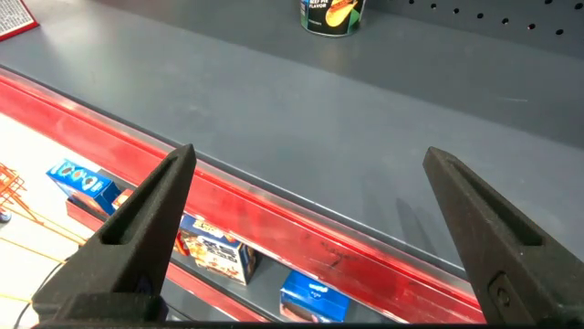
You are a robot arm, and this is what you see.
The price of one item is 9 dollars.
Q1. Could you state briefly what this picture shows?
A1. The picture shows a gripper's view of a largely empty grey shelf with a red front edge, a can at the back and boxes on a level below.

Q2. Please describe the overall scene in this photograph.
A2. The photograph looks down at an angle on grey shelving with a glossy red strip along its front edge. The upper shelf is mostly empty apart from a dark can with a food picture on its label, while several boxes, some of them blue, sit on a lower level. Two dark gripper fingers extend into the view from the bottom of the frame.

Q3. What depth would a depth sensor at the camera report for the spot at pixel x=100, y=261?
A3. 70 millimeters.

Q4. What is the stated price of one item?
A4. The stated price of one item is 9 dollars.

